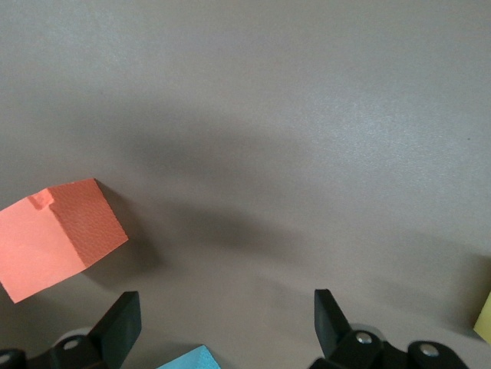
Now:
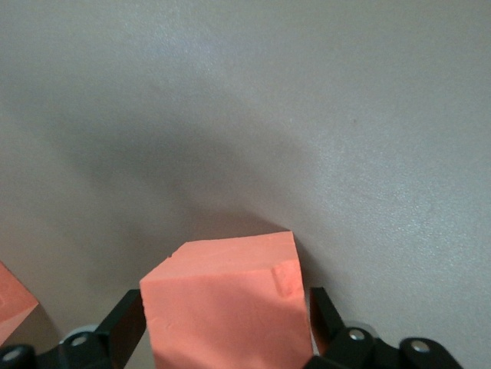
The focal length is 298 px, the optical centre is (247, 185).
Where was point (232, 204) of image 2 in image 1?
[52, 171]
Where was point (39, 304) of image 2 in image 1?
out of view
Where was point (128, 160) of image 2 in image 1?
out of view
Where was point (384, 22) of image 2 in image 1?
[92, 19]
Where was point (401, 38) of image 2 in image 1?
[105, 25]
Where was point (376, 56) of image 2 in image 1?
[96, 43]
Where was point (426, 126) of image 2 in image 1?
[142, 78]
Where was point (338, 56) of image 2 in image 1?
[74, 52]
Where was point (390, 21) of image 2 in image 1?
[94, 17]
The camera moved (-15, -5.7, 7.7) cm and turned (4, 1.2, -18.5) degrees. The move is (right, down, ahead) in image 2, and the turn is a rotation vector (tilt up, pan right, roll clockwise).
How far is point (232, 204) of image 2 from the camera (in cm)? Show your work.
Match in image 1: (52, 171)
Lens distortion: small
With the camera's turn undone = (52, 171) rotated by (-4, -1.2, 18.5) degrees = (56, 129)
Disparity in x = 56 − 232 = -176 px
Pixels from centre = 56 − 247 = -191 px
Depth = (focal length × move right − pixels from centre × move ahead) ÷ disparity = (298 × (-15) − (-191) × 7.7) ÷ (-176) = (-4470 − (-1470.7)) ÷ (-176) = -2999.3 ÷ (-176) = 17.0 cm
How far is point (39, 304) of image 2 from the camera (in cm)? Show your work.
Match in image 1: out of view, so can't triangulate
Estimated depth ≈ 18.4 cm
